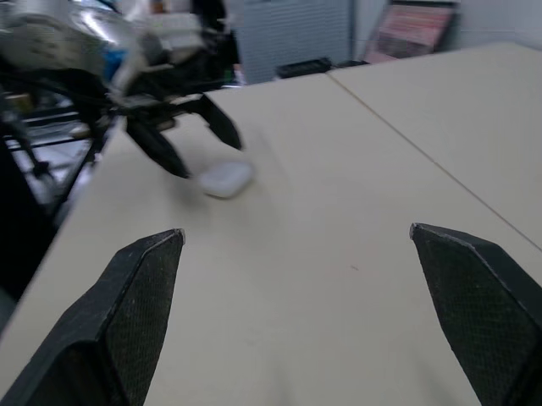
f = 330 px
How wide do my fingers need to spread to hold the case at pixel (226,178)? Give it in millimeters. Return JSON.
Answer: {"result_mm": 61}
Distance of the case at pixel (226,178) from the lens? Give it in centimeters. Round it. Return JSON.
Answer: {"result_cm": 36}
